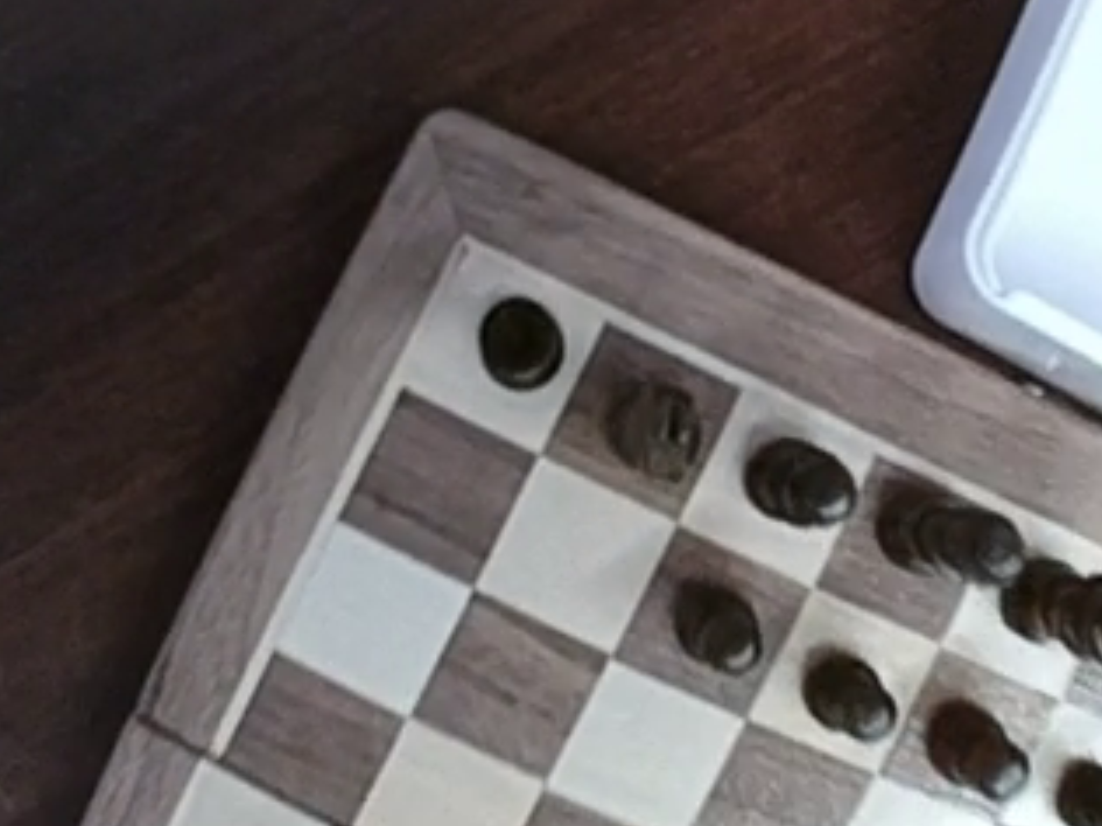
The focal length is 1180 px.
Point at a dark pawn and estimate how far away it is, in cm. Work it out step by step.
Location: (799, 484)
Endpoints: (747, 462), (854, 505)
Size in pixels = √((854 - 747)² + (505 - 462)²) = 115 px
Actual size ≈ 2.3 cm
Distance from the camera = focal length × actual size / size in pixels = 1180 × 2.3 / 115 = 23.6 cm
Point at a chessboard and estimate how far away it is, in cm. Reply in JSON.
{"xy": [425, 652], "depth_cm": 22.7}
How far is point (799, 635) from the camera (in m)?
0.226
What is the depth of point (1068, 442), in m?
0.229
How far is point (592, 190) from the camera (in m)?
0.239
